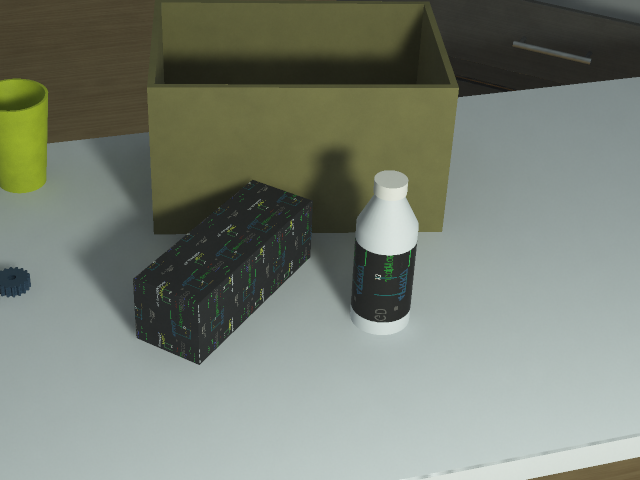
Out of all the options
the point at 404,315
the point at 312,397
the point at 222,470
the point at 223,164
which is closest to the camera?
the point at 222,470

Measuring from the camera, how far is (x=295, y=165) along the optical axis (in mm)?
1232

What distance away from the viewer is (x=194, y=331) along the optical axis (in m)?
1.08

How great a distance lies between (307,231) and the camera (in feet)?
3.99

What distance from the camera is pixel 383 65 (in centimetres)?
139.0

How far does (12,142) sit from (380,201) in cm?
42.3

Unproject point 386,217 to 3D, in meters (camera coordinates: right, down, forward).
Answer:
(0.059, -0.020, 1.084)

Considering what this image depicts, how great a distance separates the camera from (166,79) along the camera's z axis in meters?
1.38

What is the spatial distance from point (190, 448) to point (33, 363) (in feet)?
0.59

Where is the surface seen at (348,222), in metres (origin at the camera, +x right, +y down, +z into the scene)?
(0.030, -0.018, 1.276)

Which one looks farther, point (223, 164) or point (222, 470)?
point (223, 164)

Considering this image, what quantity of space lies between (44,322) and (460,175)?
0.50m

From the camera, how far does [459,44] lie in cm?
219.3

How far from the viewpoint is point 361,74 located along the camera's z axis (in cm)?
139.5

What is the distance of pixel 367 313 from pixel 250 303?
0.11m

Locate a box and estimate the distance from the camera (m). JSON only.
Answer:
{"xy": [222, 271], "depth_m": 1.104}

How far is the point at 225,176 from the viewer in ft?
4.05

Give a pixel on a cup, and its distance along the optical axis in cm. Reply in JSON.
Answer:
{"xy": [23, 135], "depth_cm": 127.4}

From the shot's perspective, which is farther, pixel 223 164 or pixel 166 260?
pixel 223 164
